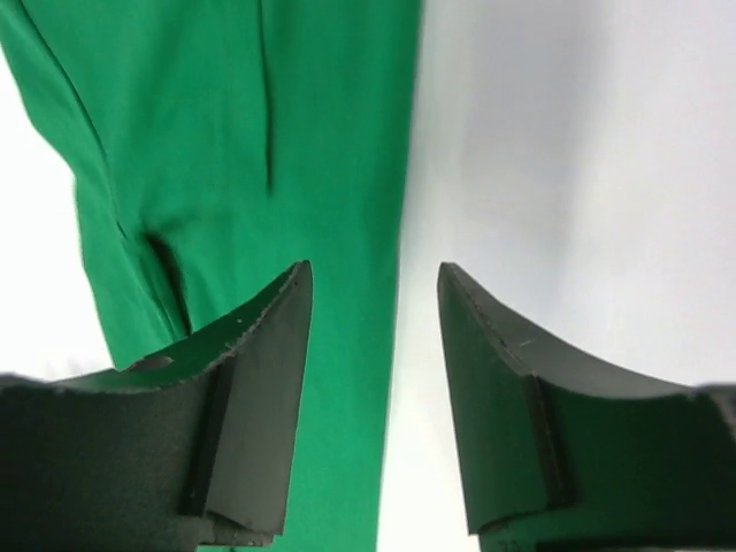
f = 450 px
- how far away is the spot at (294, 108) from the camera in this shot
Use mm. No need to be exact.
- 173 mm.
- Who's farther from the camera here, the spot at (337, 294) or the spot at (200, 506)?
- The spot at (337, 294).
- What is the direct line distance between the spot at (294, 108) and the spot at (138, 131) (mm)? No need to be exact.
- 79 mm.
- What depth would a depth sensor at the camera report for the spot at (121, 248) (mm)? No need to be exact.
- 239 mm.
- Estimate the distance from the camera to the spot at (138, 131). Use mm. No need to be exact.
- 198 mm.
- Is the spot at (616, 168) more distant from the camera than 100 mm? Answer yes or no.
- Yes.
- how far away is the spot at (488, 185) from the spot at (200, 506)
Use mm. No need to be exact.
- 133 mm.
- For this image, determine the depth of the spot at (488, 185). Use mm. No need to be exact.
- 160 mm.
